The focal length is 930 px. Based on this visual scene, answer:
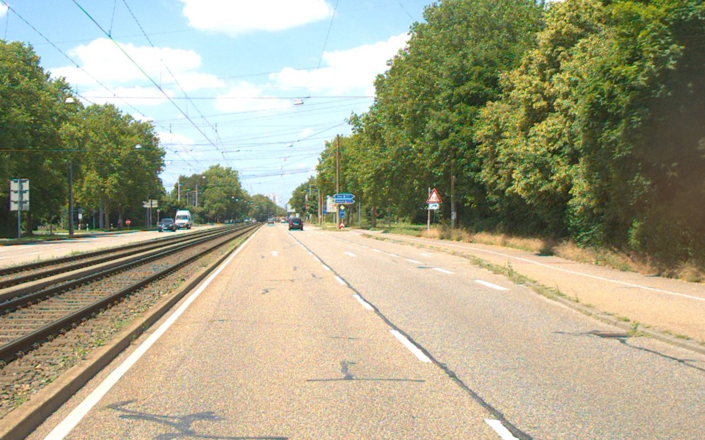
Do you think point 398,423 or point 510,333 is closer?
point 398,423

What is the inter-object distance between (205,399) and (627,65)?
17824 mm

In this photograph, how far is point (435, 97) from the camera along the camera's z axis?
205ft

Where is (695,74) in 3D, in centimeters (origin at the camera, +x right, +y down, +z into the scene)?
(969, -391, 2704)

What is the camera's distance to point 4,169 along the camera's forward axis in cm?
7008

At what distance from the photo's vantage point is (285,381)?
365 inches

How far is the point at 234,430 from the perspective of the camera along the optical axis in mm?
7144

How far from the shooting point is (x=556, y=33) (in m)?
38.2

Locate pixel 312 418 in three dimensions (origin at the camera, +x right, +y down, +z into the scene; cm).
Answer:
(-33, 152, 752)

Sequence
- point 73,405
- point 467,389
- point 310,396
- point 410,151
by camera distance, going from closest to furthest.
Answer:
point 73,405
point 310,396
point 467,389
point 410,151

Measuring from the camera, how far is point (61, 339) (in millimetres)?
11960

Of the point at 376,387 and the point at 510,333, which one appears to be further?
the point at 510,333

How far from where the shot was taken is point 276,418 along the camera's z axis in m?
7.53

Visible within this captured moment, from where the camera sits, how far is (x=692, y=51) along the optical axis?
21.5 m

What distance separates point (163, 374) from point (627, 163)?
19.7 meters

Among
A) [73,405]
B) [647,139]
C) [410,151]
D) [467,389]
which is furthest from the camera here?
[410,151]

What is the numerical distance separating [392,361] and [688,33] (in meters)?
13.4

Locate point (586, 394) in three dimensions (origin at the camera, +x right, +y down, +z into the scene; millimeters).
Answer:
(2215, 1573, 9010)

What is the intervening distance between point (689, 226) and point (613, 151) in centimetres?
493

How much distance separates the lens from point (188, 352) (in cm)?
1125

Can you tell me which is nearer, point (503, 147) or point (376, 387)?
point (376, 387)

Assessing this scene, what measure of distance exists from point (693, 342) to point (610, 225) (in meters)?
20.0

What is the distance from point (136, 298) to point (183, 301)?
1.19 m
